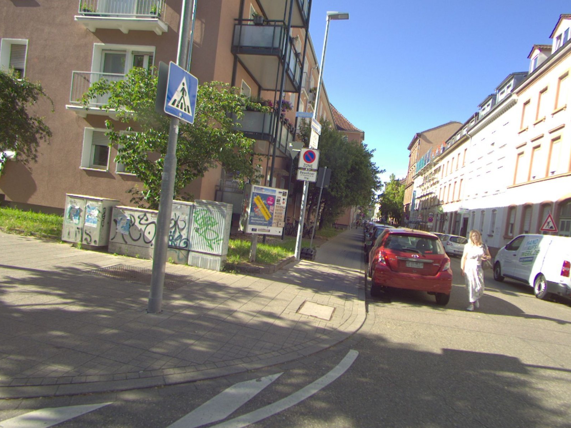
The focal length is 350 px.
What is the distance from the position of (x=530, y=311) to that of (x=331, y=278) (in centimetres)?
465

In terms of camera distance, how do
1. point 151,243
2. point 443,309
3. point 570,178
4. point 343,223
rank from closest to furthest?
point 443,309
point 151,243
point 570,178
point 343,223

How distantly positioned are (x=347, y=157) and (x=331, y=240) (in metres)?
4.97

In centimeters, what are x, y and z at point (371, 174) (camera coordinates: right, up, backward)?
(511, 225, -2068)

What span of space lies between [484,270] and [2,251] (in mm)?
9557

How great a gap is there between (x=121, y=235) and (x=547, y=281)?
11.4 metres

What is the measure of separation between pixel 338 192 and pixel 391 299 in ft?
41.2

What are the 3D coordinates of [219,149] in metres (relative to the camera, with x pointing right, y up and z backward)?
(-1.41, 1.34, -7.71)

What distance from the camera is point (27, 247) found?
24.5ft

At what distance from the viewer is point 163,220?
7.75 metres

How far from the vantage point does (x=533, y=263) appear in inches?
420

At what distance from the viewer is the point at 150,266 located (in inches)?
281

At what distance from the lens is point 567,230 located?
16.9 meters

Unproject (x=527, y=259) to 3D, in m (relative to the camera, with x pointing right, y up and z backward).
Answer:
(7.87, -1.43, -11.05)

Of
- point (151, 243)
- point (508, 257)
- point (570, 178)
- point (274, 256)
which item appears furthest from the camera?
point (570, 178)

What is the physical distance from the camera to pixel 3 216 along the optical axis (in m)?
10.6

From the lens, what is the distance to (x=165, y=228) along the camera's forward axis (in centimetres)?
773

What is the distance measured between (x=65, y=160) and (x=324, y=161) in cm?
1179

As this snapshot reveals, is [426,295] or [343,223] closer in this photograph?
[426,295]

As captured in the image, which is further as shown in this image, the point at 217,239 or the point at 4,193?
the point at 4,193

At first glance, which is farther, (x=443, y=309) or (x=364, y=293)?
(x=364, y=293)

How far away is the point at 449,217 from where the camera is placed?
40.1 metres

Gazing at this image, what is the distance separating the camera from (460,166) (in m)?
37.8
